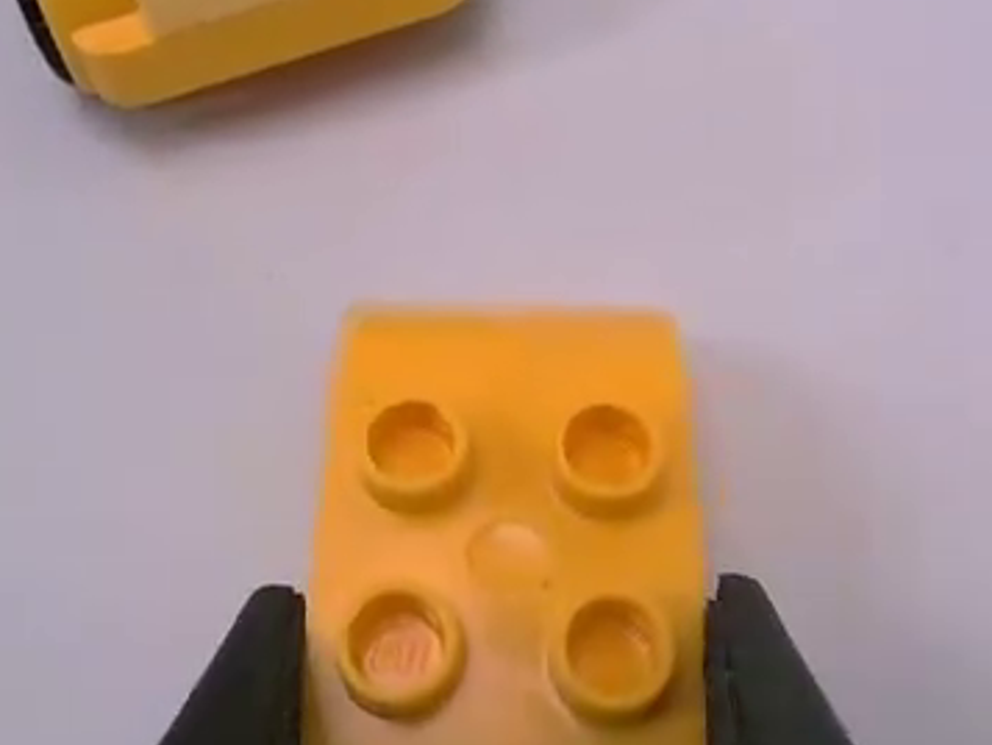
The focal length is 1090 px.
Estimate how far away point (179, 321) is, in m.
0.13
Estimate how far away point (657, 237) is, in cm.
13.1
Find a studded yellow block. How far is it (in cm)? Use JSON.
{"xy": [501, 738], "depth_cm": 8.1}
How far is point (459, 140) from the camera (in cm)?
14.3
